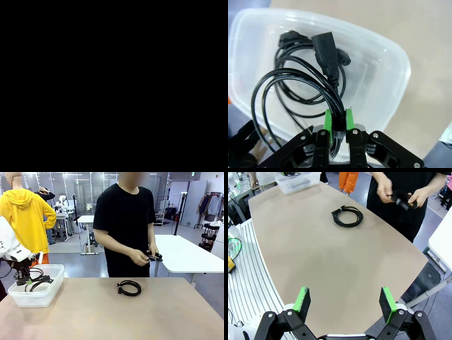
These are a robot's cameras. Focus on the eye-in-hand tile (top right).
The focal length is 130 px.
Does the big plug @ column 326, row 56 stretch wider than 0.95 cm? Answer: yes
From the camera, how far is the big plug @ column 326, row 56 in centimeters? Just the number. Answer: 12.3
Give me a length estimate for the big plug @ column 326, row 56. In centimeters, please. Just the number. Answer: 5.9
